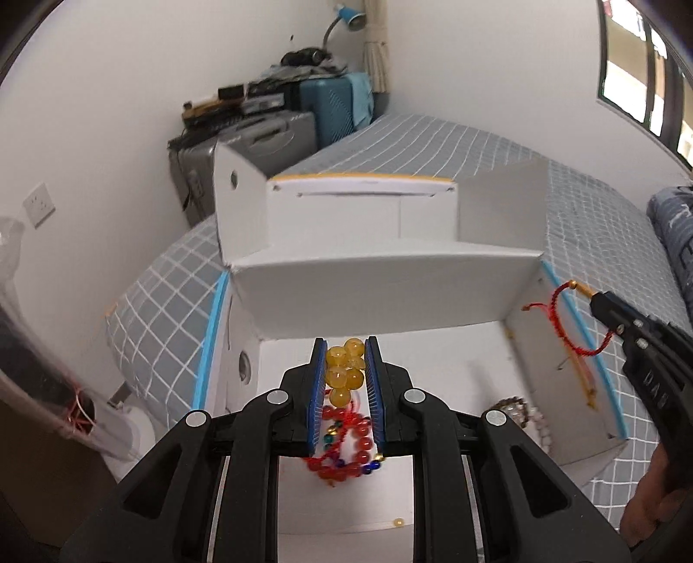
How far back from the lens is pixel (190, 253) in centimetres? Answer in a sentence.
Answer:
It's 40.1 centimetres away.
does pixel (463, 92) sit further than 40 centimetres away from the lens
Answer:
yep
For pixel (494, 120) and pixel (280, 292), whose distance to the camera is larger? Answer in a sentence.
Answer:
My answer is pixel (494, 120).
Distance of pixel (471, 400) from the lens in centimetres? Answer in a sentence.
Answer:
It's about 24.9 centimetres away.
